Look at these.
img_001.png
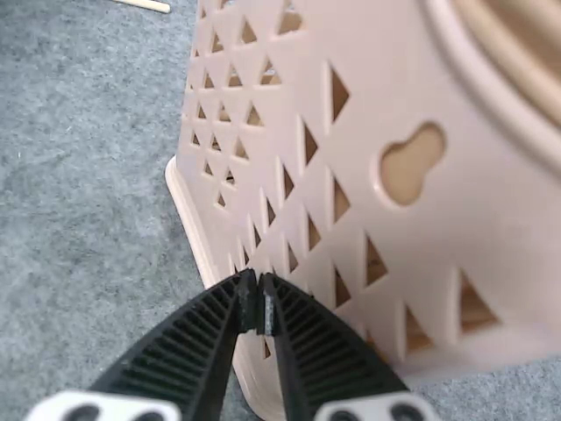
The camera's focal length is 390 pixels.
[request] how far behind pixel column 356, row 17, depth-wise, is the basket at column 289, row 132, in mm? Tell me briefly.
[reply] 26 mm behind.
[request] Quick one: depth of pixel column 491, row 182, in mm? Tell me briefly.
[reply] Estimated at 64 mm.
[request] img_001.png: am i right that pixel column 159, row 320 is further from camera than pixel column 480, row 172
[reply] Yes
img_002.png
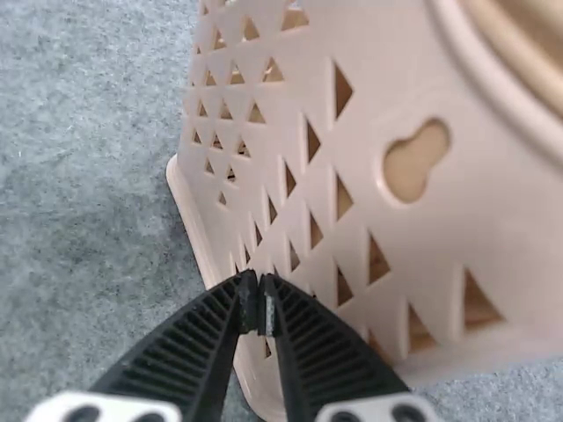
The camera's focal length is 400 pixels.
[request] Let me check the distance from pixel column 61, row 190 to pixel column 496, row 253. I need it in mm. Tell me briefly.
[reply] Straight line: 194 mm.
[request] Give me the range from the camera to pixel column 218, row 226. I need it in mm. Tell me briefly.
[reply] Approximately 175 mm.
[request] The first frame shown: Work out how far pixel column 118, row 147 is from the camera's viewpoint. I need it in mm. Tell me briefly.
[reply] Approximately 215 mm.
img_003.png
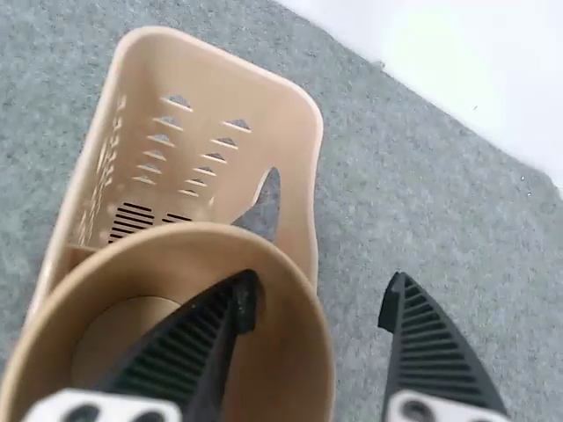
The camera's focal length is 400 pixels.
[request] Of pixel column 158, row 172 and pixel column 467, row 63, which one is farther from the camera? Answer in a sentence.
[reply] Pixel column 467, row 63 is the farther one.
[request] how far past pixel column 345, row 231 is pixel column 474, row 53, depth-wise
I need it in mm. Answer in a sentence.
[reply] Depth difference is 111 mm.
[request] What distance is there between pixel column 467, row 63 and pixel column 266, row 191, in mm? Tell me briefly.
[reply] About 292 mm, straight-line.
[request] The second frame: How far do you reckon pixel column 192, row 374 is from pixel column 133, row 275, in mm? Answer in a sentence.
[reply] The distance is about 112 mm.
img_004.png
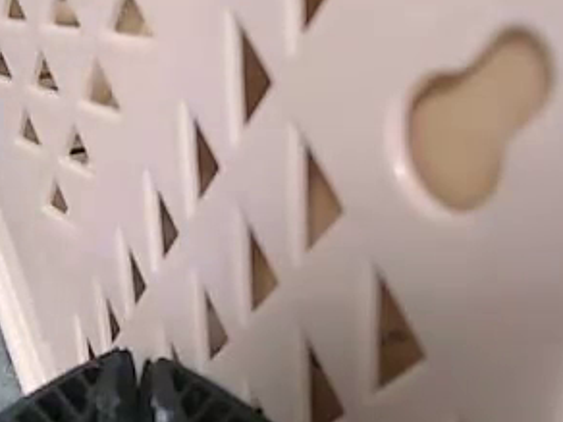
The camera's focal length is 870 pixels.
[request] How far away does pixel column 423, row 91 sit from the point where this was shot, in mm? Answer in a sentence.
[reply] That's 79 mm.
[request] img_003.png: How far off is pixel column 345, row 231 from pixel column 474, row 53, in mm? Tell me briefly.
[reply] About 260 mm, straight-line.
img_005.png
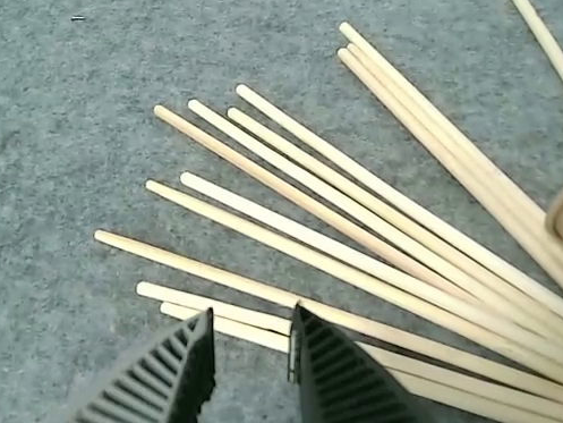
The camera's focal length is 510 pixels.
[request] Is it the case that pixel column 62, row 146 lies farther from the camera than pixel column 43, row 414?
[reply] Yes
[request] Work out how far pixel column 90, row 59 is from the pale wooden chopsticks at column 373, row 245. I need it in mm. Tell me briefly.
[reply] 195 mm
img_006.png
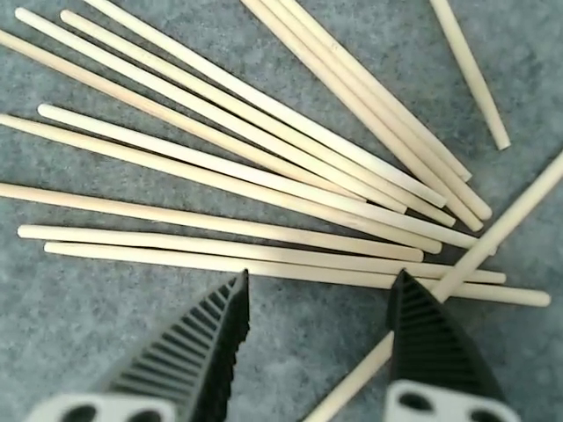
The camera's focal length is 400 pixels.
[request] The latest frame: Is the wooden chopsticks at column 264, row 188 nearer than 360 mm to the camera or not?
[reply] Yes
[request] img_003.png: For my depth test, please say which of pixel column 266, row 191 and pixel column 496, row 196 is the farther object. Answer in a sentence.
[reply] The farther one is pixel column 496, row 196.
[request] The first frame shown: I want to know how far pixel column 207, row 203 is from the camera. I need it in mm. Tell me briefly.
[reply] Depth: 180 mm.
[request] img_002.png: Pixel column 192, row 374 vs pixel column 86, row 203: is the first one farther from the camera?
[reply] No
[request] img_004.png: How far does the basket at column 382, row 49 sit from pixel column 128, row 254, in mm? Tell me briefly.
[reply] Around 69 mm.
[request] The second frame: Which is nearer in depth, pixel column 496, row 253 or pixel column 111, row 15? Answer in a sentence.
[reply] I'd say pixel column 496, row 253.
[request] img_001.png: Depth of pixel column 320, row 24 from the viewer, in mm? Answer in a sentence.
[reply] It's roughly 88 mm from the lens.
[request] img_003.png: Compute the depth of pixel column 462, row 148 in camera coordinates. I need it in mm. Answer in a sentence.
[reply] It's 396 mm away.
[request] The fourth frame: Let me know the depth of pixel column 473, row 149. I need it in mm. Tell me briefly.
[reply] Maybe 76 mm.
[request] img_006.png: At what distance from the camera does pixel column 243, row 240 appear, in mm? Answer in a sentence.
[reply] The camera is 158 mm from pixel column 243, row 240.
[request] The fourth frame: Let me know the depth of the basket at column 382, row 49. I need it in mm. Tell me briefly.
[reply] Roughly 82 mm from the viewpoint.
